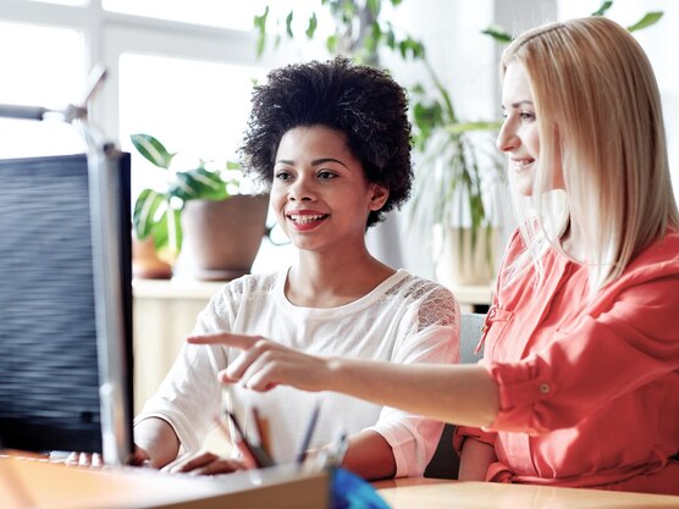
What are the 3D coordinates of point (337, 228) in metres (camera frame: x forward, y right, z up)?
(1.76, 0.00, 0.04)

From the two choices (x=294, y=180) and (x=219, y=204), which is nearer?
(x=294, y=180)

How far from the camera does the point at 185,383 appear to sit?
1.77 meters

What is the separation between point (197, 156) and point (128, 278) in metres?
3.02

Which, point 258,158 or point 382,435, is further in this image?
point 258,158

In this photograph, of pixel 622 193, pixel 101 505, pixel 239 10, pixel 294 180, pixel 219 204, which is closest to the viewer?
pixel 101 505

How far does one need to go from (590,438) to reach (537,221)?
34 cm

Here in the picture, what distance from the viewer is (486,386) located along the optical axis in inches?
49.2

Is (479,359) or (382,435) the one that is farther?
(479,359)

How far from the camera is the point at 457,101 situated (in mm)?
3747

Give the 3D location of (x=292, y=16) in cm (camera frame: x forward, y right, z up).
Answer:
(358, -16, 79)

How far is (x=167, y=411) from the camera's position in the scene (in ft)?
5.60

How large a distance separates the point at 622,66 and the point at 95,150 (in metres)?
0.80

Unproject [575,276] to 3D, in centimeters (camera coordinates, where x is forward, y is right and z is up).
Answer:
(154, 34, -3)

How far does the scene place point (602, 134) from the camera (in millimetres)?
1402

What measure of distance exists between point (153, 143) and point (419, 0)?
119 cm

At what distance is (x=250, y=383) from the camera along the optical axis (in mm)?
1096

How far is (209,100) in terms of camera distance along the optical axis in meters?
4.02

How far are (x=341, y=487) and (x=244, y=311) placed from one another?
866 mm

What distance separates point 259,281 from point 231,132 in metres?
2.21

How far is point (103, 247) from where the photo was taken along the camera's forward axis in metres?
0.88

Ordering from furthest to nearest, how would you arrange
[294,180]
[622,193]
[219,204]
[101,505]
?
[219,204]
[294,180]
[622,193]
[101,505]

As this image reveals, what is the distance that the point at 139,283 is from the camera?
337 centimetres
